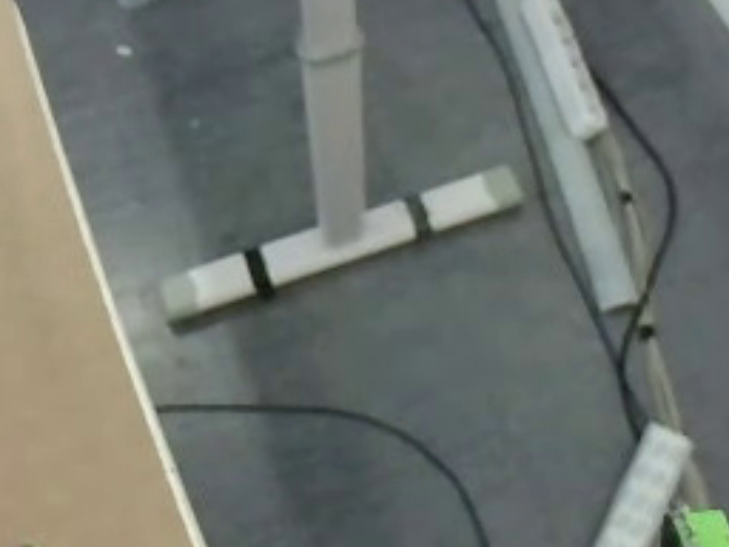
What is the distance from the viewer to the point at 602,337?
1.334m

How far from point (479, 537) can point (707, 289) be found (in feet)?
1.511

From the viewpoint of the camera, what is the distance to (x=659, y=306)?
1.348 meters

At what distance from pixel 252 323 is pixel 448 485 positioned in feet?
1.094

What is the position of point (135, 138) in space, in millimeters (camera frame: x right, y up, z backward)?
(-333, 198, -1480)

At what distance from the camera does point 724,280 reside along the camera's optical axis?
1.361 meters

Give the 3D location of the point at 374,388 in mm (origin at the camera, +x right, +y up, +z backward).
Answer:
(12, -146, -1314)

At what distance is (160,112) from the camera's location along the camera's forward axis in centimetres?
149.8

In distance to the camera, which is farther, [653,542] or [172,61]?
[172,61]

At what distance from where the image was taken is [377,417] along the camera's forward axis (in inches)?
51.14

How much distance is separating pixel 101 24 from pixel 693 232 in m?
0.949

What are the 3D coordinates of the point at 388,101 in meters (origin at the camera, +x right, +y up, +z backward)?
(0.034, 0.251, -1.497)

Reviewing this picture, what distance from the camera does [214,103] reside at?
1.502 m

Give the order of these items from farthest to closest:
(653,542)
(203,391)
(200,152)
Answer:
(200,152)
(203,391)
(653,542)

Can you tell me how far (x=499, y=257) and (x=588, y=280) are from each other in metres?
0.123

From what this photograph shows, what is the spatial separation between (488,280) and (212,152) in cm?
43.3

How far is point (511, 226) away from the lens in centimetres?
140.6

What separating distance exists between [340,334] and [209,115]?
39.5 cm

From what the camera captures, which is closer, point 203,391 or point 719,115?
point 203,391

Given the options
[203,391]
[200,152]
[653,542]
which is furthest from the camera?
[200,152]

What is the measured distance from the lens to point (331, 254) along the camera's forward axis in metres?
1.371

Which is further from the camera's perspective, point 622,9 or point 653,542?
point 622,9

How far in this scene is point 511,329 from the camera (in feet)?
4.409
